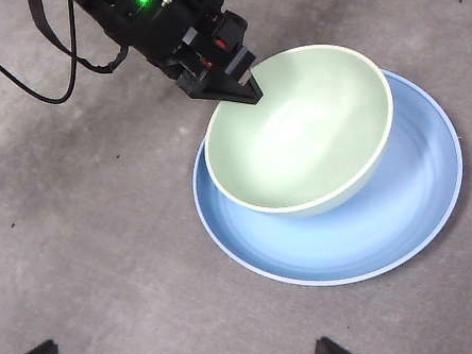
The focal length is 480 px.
* **the green bowl width across:** 13.6 centimeters
* **depth at the blue plate:** 36.1 centimeters
